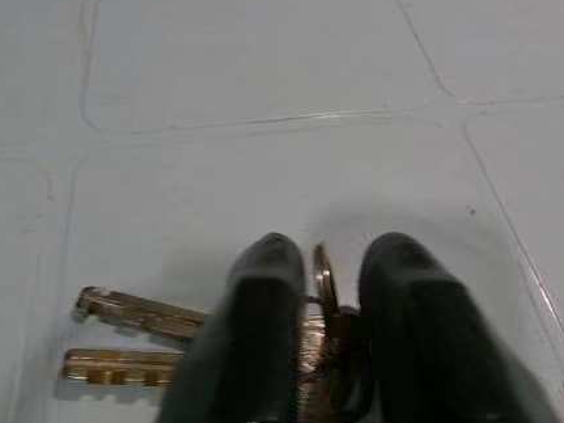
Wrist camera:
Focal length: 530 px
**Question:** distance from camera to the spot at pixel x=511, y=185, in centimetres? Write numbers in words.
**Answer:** fourteen centimetres

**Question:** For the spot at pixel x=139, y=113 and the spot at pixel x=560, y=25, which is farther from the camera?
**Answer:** the spot at pixel x=560, y=25

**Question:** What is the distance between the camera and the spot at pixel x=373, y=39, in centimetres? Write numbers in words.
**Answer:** eighteen centimetres

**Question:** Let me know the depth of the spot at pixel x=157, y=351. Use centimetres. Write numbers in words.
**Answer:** ten centimetres

